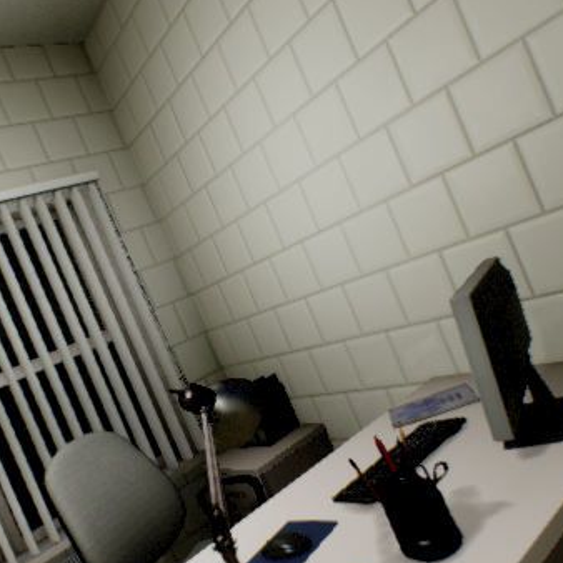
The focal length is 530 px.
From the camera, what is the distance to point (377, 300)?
2315mm

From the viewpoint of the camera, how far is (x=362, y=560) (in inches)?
44.4

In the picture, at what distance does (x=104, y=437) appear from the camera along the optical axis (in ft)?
7.05

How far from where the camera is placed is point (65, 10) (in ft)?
9.45

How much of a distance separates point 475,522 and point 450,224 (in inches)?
44.2

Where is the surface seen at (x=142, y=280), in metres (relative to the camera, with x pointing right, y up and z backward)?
(-0.84, 0.00, -3.10)

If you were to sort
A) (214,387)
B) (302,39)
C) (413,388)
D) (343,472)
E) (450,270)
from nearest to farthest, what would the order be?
(214,387)
(343,472)
(450,270)
(302,39)
(413,388)

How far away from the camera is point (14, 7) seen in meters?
2.65

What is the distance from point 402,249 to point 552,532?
1.25m

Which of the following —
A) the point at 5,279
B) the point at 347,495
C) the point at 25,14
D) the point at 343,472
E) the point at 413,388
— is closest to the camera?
the point at 347,495

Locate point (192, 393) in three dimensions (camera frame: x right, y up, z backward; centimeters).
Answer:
(-18, -22, -101)

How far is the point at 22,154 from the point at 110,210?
1.86 feet

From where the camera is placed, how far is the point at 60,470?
1.92 meters

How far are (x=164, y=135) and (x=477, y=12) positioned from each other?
5.80 feet

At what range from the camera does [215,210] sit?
288 centimetres

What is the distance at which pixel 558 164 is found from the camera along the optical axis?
67.3 inches

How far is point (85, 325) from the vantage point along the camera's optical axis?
2.99 meters

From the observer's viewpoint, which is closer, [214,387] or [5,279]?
[214,387]

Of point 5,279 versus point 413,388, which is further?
point 5,279

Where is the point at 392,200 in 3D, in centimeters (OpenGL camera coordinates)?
(40, 30, -212)

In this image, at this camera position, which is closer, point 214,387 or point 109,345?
point 214,387

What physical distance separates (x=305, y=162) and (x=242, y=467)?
4.83 ft

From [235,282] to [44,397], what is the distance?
1.17m
